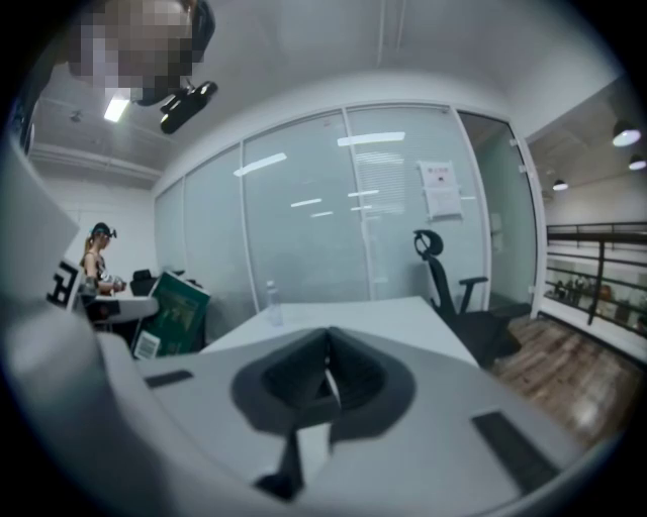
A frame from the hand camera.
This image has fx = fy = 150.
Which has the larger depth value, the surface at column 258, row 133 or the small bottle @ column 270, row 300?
the surface at column 258, row 133
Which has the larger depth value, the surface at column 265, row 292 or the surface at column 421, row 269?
the surface at column 265, row 292
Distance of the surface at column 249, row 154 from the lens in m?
1.31 m
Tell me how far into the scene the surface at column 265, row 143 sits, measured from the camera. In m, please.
1.27 m
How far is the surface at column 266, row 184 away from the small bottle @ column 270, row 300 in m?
1.10 m
